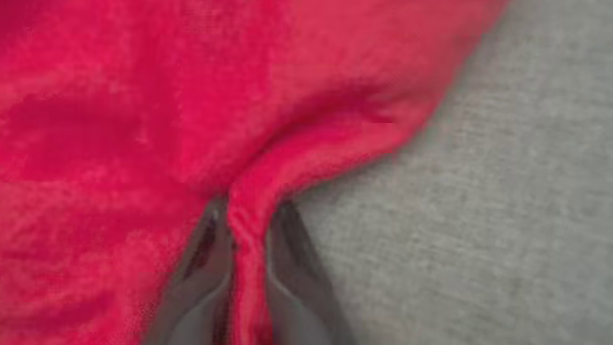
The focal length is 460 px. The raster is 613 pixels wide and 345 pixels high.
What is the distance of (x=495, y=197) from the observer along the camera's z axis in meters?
0.079

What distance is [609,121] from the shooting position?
7.6 cm

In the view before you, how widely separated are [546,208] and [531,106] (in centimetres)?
1.9

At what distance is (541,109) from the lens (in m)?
0.083

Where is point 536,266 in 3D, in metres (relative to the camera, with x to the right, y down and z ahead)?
(0.033, 0.014, 0.072)

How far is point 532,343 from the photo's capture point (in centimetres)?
6.8

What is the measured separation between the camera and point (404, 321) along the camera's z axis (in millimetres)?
75

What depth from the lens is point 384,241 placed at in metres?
0.082

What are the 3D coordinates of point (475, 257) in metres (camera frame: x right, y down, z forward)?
(0.026, 0.013, 0.076)

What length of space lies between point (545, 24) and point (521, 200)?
0.035 m

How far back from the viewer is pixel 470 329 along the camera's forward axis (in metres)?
0.071

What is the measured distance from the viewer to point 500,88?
8.8cm

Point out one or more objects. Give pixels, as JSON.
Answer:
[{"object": "red cloth", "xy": [113, 27]}]

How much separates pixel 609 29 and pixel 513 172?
2.9 centimetres
